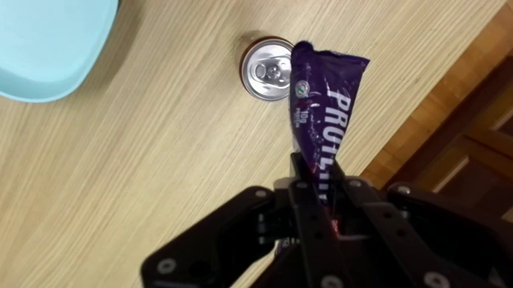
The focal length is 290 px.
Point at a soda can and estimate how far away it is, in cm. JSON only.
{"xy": [264, 50], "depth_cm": 24.6}
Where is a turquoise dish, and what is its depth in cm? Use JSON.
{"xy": [54, 31], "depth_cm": 30.4}
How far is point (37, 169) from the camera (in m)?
0.362
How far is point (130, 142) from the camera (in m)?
0.365
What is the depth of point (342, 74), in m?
0.136
